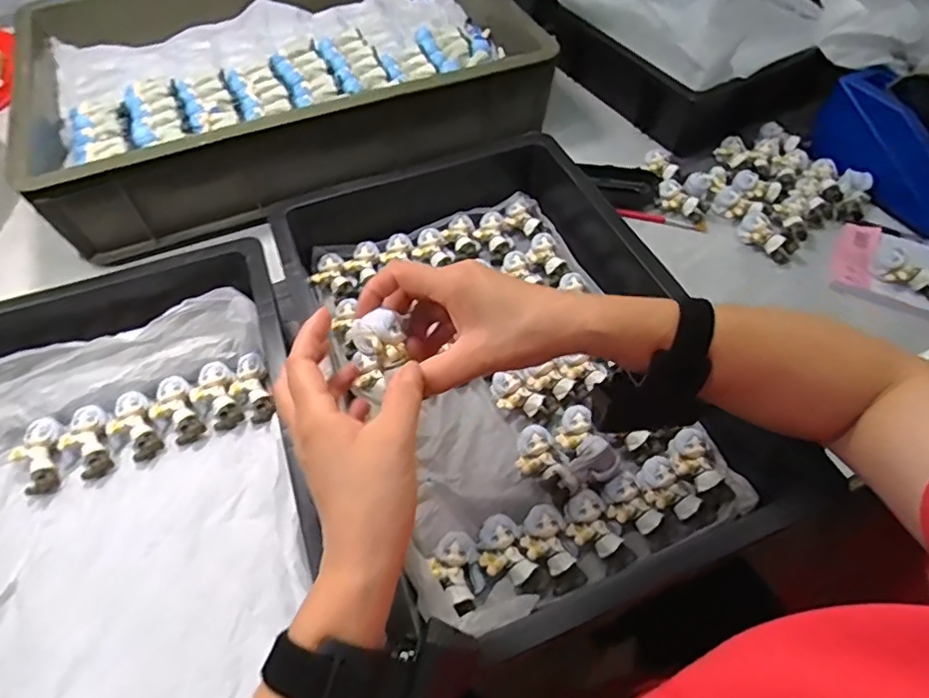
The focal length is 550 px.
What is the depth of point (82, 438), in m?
0.462
